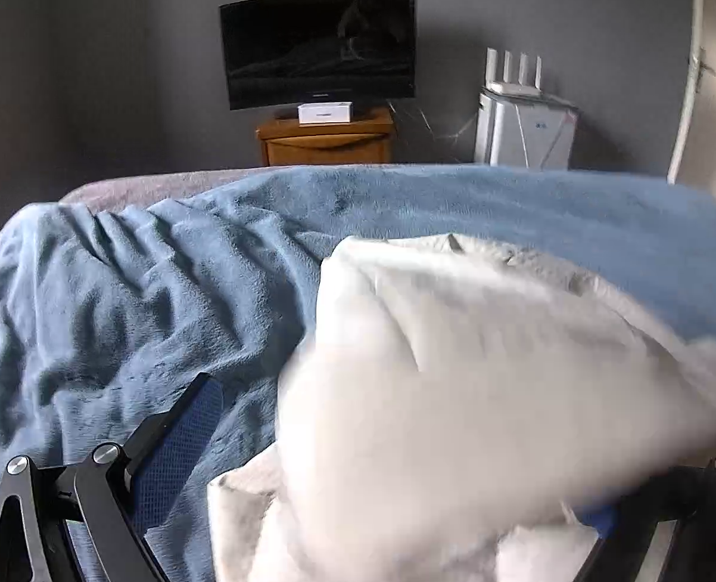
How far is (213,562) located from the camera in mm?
166

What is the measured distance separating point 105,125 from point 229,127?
0.676m

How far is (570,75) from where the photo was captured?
109.3 cm

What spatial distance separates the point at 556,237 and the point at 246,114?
1284 millimetres

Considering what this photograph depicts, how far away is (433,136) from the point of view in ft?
4.401

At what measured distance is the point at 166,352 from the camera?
0.297m

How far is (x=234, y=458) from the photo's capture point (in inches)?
9.47

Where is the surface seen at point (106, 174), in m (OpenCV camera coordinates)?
(-1.246, -0.556, 1.432)

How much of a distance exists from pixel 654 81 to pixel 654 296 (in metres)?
1.476

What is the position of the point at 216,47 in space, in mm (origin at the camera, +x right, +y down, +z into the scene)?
(-573, -953, 1140)

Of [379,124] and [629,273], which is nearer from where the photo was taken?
[629,273]

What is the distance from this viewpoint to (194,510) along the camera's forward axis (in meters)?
0.208

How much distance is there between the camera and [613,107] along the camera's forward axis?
44.21 inches

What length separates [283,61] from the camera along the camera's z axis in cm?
107.6

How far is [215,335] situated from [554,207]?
1.413 ft

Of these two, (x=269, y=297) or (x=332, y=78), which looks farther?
(x=332, y=78)

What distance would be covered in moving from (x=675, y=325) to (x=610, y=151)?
1.380m

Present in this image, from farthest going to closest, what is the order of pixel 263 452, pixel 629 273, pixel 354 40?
pixel 354 40 → pixel 629 273 → pixel 263 452

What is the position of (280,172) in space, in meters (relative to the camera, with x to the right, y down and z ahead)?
(-0.111, -0.166, 0.492)

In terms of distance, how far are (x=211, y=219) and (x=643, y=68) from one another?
171.9 centimetres

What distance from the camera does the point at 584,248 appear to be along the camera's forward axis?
378mm

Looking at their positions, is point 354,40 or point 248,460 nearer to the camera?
point 248,460

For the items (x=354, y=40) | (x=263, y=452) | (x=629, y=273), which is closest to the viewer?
(x=263, y=452)
